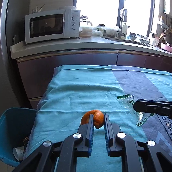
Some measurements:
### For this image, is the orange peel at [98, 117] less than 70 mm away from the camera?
no

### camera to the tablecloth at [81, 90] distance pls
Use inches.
about 11.4 in

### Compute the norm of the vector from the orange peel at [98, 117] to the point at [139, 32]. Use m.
about 1.797 m

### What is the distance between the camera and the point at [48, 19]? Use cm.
about 57.9 cm

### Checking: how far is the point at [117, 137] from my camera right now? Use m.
about 0.071 m

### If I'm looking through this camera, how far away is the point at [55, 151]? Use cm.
about 6.4 cm

